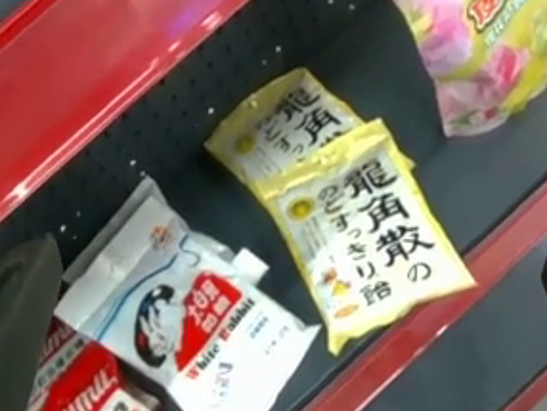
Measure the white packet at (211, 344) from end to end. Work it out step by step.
Physical span: about 21.0 cm
Endpoints: (98, 254), (276, 396)
Span in the image = sqrt((276 - 98)^2 + (396 - 254)^2) = 228 px
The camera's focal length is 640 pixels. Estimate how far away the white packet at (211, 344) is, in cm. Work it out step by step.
Depth = focal length * physical span / span in the image = 640 * 21.0 / 228 = 58.9 cm
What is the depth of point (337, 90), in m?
0.651
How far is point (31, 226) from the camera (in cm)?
60.8
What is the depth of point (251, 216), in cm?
62.2
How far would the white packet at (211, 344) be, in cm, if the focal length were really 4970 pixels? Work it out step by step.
Depth = focal length * physical span / span in the image = 4970 * 21.0 / 228 = 457.8 cm
